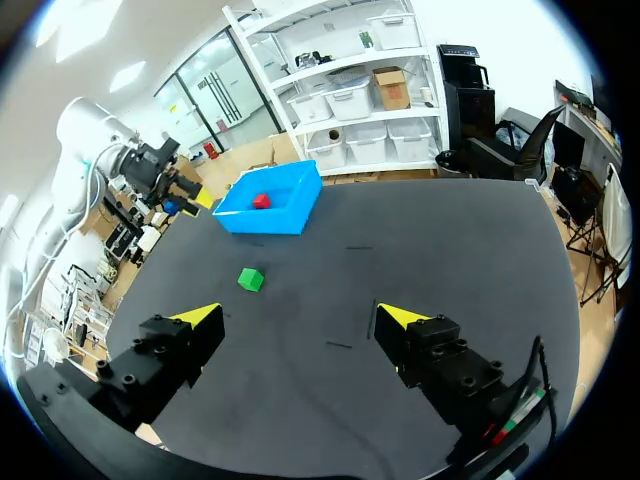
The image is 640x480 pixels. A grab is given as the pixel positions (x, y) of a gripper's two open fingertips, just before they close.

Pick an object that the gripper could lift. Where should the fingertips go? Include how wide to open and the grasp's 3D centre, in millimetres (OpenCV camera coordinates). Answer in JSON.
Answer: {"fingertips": [[246, 295], [259, 269]], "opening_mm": 56, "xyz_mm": [-100, 88, 368]}

